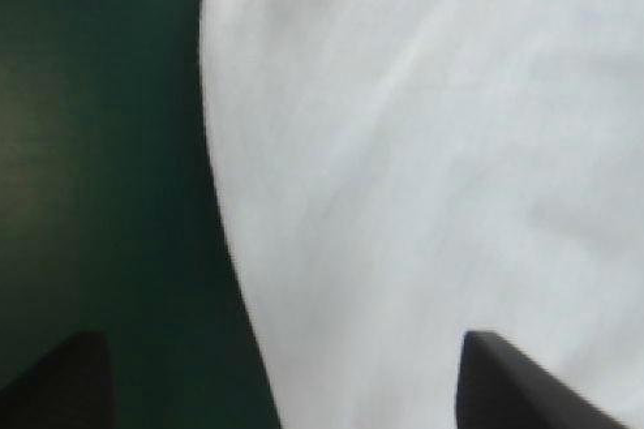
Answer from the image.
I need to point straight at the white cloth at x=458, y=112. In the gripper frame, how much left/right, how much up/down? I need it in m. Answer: It's 0.042 metres to the right and 0.038 metres up in the gripper's frame.
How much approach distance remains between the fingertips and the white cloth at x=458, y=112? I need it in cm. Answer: Still 5.4 centimetres.
